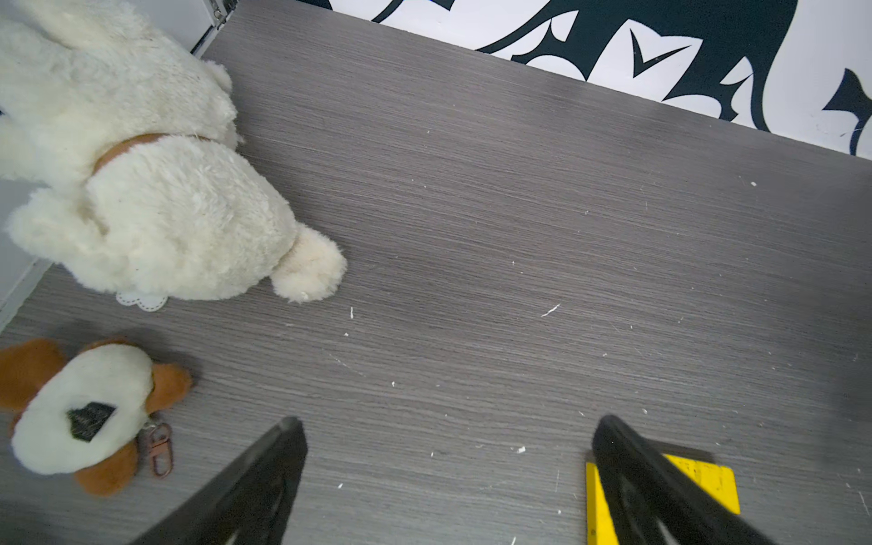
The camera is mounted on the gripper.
Along the gripper's pointing direction, the yellow building block located at (x=715, y=478) lies ahead of the fingertips by 8 cm.
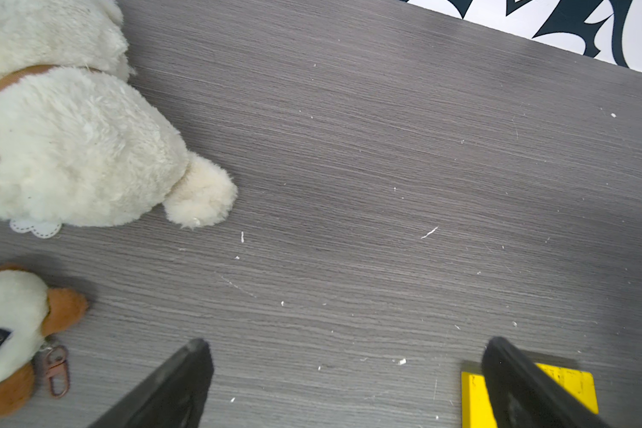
Along the gripper's pointing direction, the white plush toy located at (x=51, y=146) lies ahead of the fingertips by 10 cm.
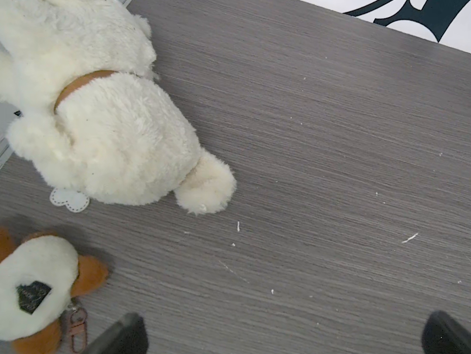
Along the gripper's pointing direction, the small brown-and-white plush located at (x=25, y=280) lies ahead of the fingertips by 10 cm.
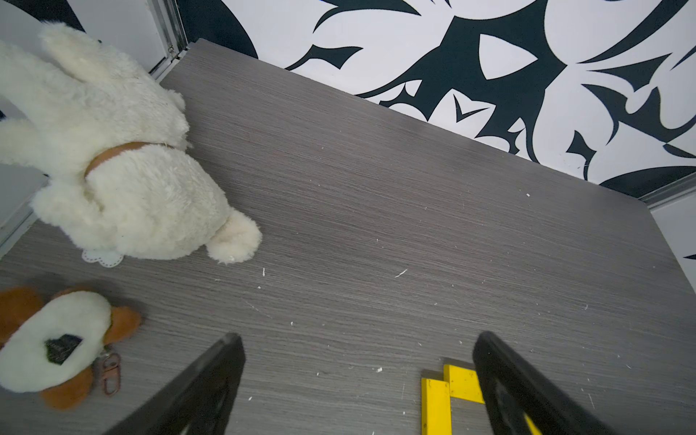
Along the gripper's pointing direction, the yellow building block located at (x=462, y=379) lies ahead of the fingertips by 11 cm.
